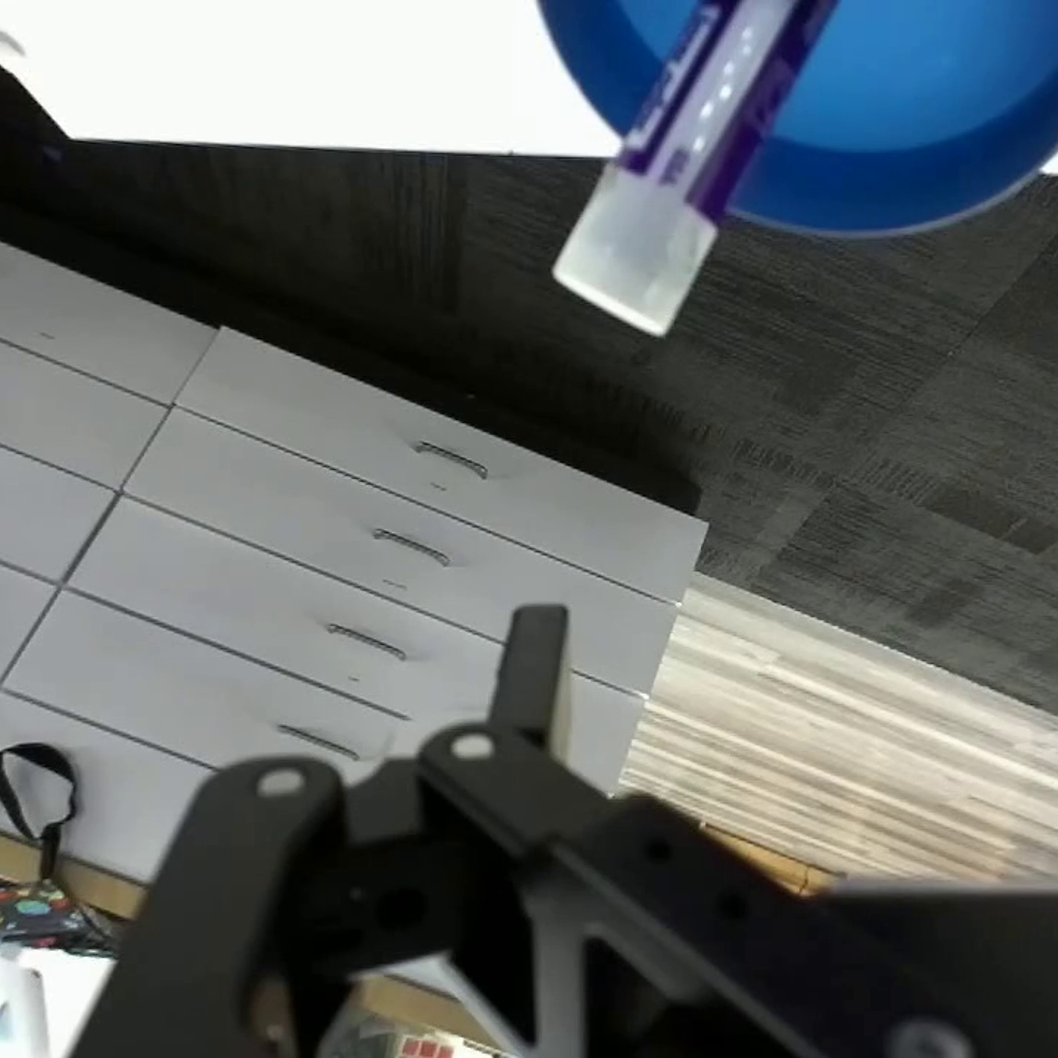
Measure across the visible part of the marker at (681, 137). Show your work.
Real span ≈ 1.7 cm
Edge pixels: (637, 116), (744, 169)
Span in pixels = √((744 - 637)² + (169 - 116)²) = 119 px
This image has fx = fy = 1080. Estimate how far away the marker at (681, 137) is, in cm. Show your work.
Distance from the camera = focal length × real span / span in pixels = 1080 × 1.7 / 119 = 15.4 cm
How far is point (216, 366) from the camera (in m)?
1.670
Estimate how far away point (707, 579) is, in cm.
217.5
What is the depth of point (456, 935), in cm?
11.6
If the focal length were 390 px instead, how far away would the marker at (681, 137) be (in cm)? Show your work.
Distance from the camera = focal length × real span / span in pixels = 390 × 1.7 / 119 = 5.6 cm
